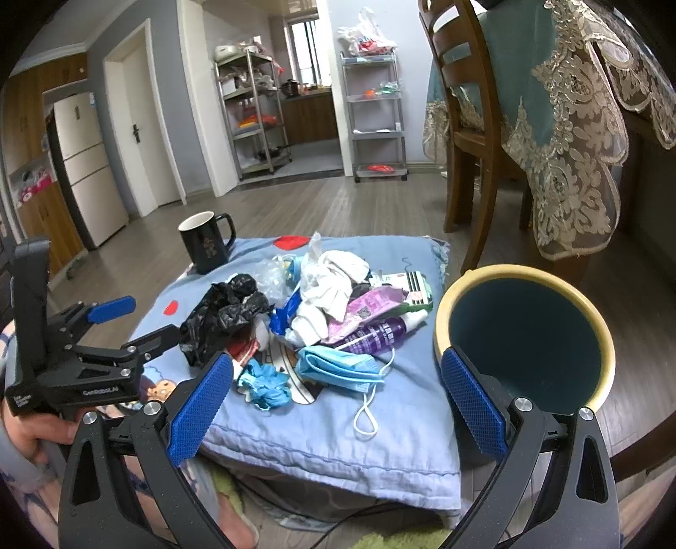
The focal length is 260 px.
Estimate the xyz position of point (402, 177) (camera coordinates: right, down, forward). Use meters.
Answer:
(0.405, -0.653, 1.546)

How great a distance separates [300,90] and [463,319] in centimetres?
387.6

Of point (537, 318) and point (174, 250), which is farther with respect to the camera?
point (174, 250)

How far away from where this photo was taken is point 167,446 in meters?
0.055

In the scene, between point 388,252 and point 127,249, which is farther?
point 127,249

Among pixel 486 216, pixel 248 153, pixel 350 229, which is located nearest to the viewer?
pixel 486 216

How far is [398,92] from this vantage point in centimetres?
121.2

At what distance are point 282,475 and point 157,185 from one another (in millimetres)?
3079

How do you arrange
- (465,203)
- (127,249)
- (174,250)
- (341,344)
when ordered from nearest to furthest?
(341,344) → (465,203) → (174,250) → (127,249)

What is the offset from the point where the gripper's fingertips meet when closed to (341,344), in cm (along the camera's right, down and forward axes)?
(0.1, 3.5, 14.8)

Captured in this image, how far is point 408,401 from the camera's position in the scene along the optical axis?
239 mm

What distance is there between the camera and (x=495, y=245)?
2.796 feet

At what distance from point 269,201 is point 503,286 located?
153.1 cm

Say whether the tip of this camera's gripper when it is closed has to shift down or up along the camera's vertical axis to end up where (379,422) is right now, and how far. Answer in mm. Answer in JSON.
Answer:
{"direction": "down", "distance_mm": 104}

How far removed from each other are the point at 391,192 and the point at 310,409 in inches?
52.89

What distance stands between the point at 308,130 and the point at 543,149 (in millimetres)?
3569

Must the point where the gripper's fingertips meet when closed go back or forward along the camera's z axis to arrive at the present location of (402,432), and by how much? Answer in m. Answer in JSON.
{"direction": "forward", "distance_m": 0.083}

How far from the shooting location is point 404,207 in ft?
3.938

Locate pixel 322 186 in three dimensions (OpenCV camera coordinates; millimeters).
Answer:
(-111, -615, 1655)

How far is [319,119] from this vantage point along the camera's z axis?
3.101 metres

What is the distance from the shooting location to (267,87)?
1.938 meters

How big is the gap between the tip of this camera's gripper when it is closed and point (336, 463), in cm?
15.0

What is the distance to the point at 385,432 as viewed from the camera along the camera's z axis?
21.6 centimetres

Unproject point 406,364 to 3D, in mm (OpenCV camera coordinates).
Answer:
(75, 94, 271)

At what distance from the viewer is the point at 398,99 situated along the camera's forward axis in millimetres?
1256

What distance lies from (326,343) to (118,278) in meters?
1.630

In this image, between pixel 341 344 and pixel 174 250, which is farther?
pixel 174 250
